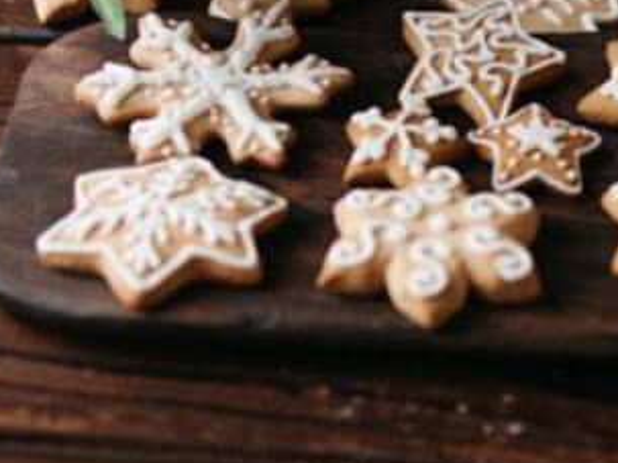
### The snowflake shaped cookie at [211, 90] — depth?
~77.3 cm.

### How far into the scene is the wooden cutting board at [576, 243], counting from the camera?
~73.6 cm.

### Quick check: how far is the snowflake shaped cookie at [211, 90] from the wooden cutting board at [576, 243]?
~12.9 cm.

### What's the z-distance of point [341, 135] from the camera?
~77.5 cm.

### Can you measure point [445, 353] to point [184, 202]?
~9.1 cm.

### Work out how far point [184, 202] is from the camera's viewpoint.
~72.5 cm.

